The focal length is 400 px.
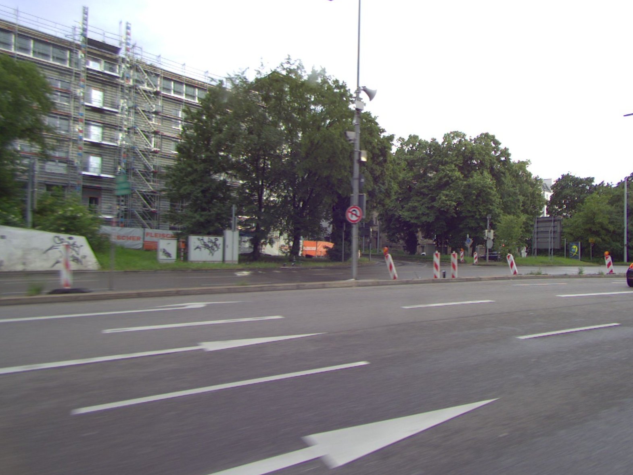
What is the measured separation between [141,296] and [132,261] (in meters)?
14.9

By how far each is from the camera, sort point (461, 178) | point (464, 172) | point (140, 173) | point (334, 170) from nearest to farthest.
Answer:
point (334, 170) → point (140, 173) → point (461, 178) → point (464, 172)

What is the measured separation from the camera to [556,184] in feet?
251

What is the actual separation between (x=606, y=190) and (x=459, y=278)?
67.2m

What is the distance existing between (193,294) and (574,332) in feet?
27.3

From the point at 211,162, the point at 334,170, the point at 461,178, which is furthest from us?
the point at 461,178

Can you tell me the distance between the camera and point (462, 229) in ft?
158

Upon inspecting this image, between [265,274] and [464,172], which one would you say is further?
[464,172]

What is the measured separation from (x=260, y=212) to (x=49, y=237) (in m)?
12.3

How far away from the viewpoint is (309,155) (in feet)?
90.0

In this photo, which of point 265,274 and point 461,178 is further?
point 461,178

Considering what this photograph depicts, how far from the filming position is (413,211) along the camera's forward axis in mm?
50862

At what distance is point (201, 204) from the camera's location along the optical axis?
2841cm

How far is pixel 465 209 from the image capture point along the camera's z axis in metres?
47.3

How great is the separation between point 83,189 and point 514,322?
4274cm

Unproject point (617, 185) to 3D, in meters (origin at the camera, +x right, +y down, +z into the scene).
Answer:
(51.55, -8.60, 64.69)

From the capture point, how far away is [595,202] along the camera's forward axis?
5721 centimetres

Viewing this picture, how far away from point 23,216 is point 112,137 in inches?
837

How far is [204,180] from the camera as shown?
2859cm

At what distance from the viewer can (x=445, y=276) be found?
1536 cm

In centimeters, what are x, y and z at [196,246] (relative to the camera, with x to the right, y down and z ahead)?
(-783, 57, 2678)

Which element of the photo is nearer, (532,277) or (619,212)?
(532,277)

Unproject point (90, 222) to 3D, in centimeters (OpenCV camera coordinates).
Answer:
(-1330, -82, 2457)
